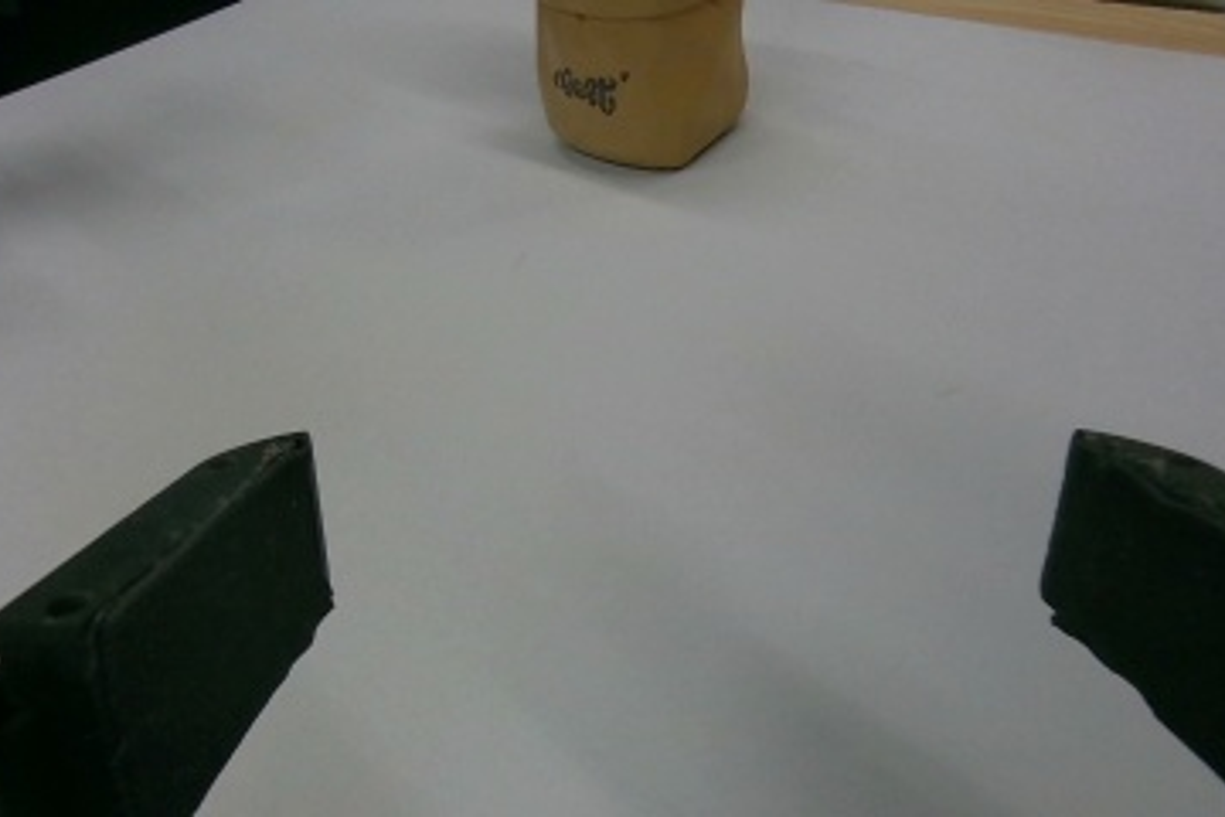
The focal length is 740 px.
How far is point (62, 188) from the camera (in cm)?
36.6
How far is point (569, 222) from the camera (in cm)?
27.6
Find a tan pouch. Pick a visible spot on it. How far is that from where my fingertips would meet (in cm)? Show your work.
Where the fingertips would meet: at (673, 451), depth ≈ 11.2 cm
Tan pouch: at (638, 59), depth ≈ 25.9 cm
Forward = object depth - fingertip depth = 25.9 - 11.2 = 14.7 cm
Right of the fingertips ≈ -0.1 cm
Down from the fingertips ≈ -12.9 cm
Total distance = √(forward² + right² + down²) = √(14.7² + (-0.1)² + (-12.9)²) = 19.6 cm
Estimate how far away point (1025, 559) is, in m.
0.157
